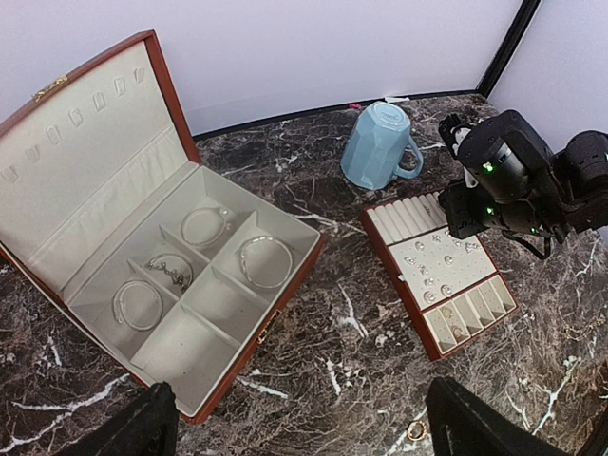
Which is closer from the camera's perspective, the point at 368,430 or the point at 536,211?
the point at 536,211

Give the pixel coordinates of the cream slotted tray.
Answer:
(399, 286)

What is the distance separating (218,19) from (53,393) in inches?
19.70

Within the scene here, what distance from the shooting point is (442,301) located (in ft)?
1.18

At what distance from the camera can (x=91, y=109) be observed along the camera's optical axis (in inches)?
9.60

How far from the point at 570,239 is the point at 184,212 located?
68.1 centimetres

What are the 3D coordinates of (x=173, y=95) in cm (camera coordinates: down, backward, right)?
(-14.3, -31.3, -13.1)

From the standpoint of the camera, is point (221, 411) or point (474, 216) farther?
point (474, 216)

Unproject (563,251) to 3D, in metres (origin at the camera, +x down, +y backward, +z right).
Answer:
(0.041, -0.462, 0.496)

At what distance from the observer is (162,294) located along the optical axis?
32.9cm

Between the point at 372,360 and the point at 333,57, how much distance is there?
1.528 feet

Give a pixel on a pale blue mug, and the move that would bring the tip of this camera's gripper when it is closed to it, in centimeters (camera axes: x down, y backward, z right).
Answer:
[380,144], offset (-16.2, -30.8, 10.6)

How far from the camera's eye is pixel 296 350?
0.34m

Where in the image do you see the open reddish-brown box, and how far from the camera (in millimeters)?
(57, 190), 241 millimeters

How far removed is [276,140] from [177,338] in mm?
328

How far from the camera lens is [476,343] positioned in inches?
14.05

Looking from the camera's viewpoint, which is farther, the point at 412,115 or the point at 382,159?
the point at 412,115

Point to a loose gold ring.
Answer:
(417, 430)

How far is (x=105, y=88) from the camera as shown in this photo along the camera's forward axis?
0.25 m

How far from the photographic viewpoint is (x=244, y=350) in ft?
0.90

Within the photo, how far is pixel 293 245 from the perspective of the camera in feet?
1.27
